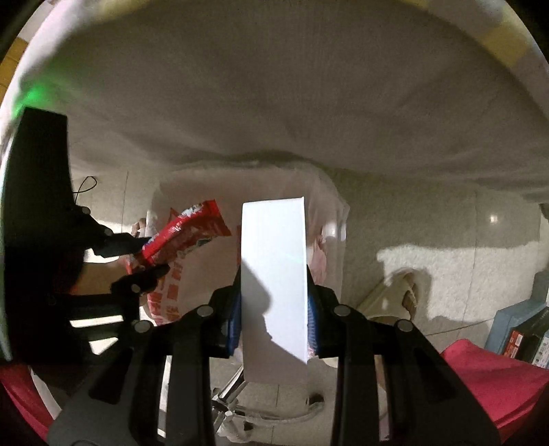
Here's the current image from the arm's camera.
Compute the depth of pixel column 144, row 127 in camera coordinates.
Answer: Roughly 0.125 m.
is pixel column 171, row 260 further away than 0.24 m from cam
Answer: No
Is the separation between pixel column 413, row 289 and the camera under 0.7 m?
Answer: Yes
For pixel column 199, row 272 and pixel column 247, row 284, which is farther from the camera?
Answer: pixel column 199, row 272
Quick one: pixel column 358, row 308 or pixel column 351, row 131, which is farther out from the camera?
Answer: Pixel column 358, row 308 lies farther out.
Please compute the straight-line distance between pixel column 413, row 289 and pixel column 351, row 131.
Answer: It's about 0.371 m.
